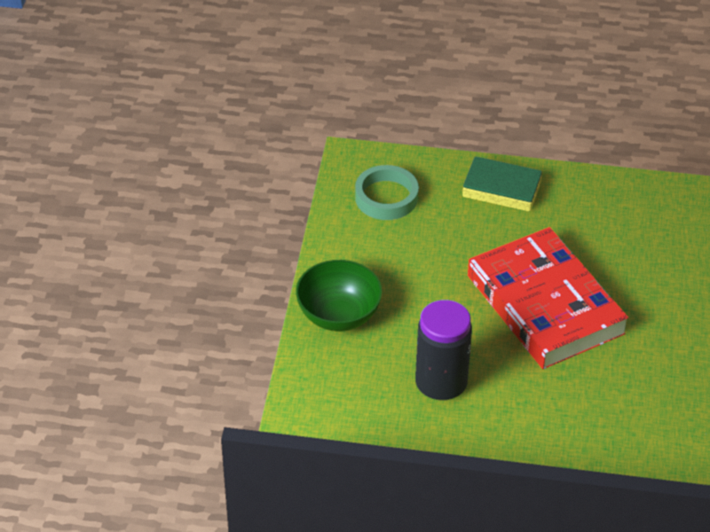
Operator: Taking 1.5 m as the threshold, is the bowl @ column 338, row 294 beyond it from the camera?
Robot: Yep
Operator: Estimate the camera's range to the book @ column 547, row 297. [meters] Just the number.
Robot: 2.43
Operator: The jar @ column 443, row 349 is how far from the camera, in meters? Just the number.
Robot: 2.26
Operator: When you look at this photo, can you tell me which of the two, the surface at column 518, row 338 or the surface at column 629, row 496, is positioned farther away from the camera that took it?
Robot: surface at column 518, row 338
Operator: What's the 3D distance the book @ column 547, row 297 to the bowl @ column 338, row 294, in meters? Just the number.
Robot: 0.30
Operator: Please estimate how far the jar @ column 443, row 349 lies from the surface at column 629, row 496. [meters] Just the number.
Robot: 0.35
